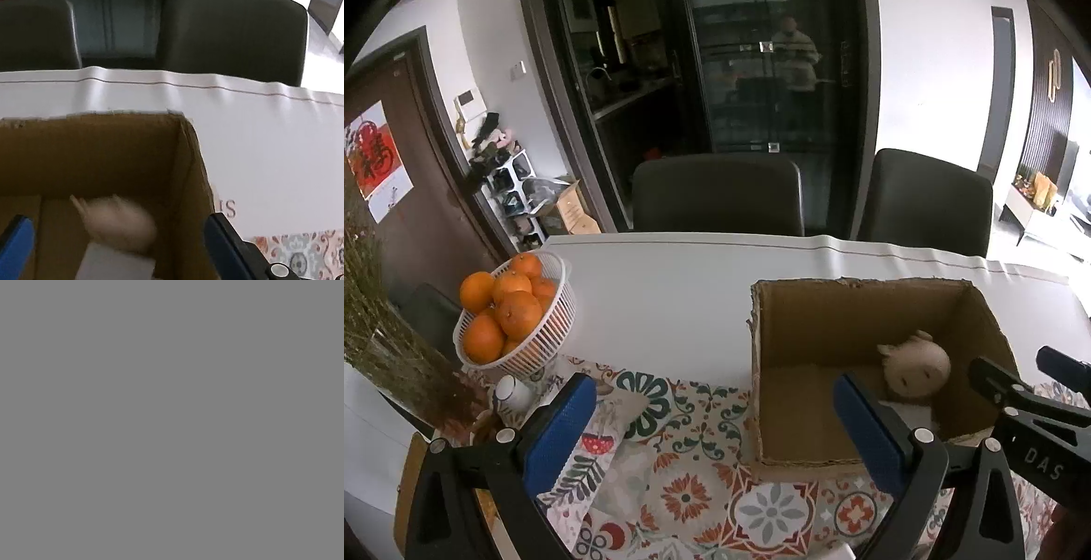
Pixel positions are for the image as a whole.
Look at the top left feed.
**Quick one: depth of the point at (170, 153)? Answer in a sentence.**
The range from the camera to the point at (170, 153) is 25.1 cm.

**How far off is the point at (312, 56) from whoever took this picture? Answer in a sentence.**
The point at (312, 56) is at a depth of 202.6 cm.

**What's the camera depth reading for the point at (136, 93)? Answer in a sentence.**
The point at (136, 93) sits 43.4 cm from the camera.

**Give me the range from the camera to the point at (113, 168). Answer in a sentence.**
The image puts the point at (113, 168) at a depth of 26.2 cm.

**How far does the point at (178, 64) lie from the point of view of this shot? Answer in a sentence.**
The point at (178, 64) has a depth from the camera of 63.5 cm.

